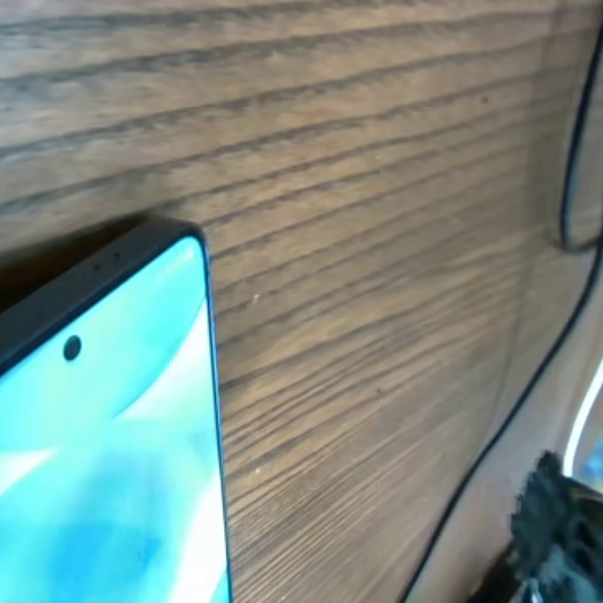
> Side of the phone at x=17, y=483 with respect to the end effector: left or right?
Left
